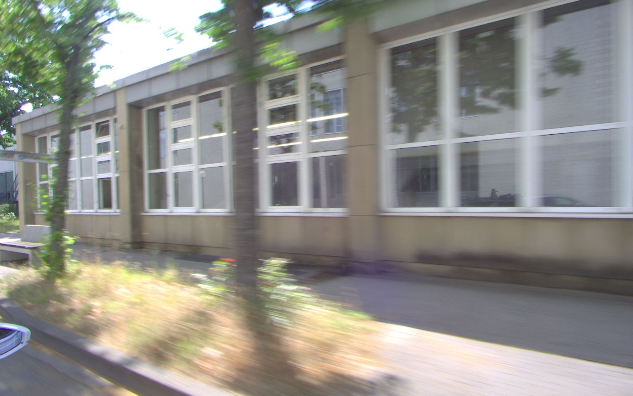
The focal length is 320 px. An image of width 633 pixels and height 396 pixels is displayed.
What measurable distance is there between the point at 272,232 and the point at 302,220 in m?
0.86

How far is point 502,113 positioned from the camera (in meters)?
5.48

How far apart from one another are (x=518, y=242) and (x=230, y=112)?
182 inches

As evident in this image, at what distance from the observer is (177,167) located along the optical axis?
30.8ft

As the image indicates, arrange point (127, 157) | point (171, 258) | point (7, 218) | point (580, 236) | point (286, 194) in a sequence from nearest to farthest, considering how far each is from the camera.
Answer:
point (580, 236) → point (171, 258) → point (127, 157) → point (286, 194) → point (7, 218)

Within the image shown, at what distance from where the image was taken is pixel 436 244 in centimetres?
564

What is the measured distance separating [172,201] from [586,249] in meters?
9.49

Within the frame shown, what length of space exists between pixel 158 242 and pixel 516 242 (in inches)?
360

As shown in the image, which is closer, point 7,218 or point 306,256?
point 306,256

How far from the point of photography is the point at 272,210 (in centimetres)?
762

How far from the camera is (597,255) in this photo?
4565 mm

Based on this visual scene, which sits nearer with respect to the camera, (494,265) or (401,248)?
(494,265)

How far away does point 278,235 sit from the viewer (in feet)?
24.1

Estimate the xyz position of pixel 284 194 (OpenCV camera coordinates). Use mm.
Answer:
(-1523, -436, 15132)

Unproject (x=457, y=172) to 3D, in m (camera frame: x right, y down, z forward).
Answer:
(2.43, -0.53, 5.59)

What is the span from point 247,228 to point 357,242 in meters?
3.13

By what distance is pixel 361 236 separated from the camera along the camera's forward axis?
235 inches

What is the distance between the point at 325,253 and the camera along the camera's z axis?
6.76 m

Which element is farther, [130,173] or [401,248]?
[130,173]

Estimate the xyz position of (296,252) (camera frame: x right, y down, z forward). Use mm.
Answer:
(-452, 1032, 7119)

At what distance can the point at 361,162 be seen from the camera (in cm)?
597

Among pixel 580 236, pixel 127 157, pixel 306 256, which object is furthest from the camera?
pixel 127 157

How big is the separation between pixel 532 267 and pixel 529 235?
47 cm
